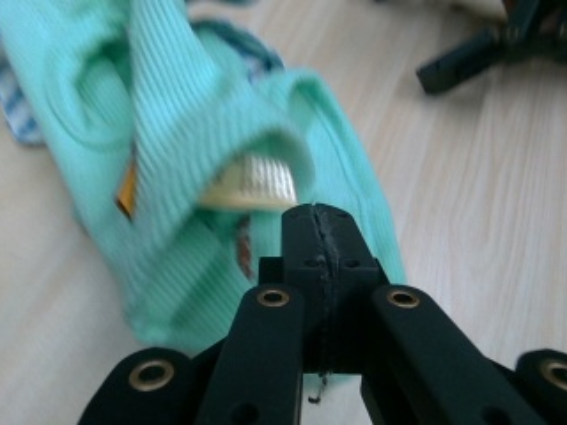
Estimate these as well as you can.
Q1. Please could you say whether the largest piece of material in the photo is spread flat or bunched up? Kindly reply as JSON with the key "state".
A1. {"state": "bunched up"}

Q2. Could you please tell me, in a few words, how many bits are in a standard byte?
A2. Eight bits

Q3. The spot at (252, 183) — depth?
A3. Maybe 10.2 cm.

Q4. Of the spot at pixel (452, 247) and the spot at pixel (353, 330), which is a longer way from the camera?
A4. The farther one is the spot at pixel (452, 247).

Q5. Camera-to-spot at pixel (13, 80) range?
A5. Depth: 17.5 cm.

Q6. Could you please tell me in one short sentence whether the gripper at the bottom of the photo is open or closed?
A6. The gripper is closed.

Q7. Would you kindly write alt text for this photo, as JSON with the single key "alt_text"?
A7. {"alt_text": "A black robot gripper in front of teal ribbed fabric on a pale wood-grain surface"}

